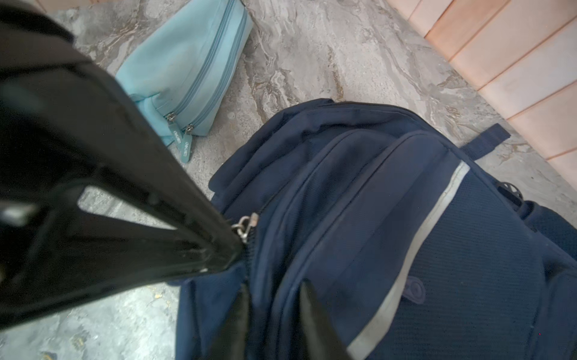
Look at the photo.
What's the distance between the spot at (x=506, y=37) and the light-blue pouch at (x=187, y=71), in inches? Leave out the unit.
18.4
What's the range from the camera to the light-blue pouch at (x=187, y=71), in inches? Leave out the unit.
8.5
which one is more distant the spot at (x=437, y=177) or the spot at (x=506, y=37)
spot at (x=506, y=37)
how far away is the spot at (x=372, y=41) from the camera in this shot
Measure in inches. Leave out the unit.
13.7
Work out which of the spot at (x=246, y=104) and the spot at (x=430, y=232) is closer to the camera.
spot at (x=430, y=232)
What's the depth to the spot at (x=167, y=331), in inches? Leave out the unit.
6.9
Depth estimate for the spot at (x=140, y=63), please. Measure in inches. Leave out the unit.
8.2
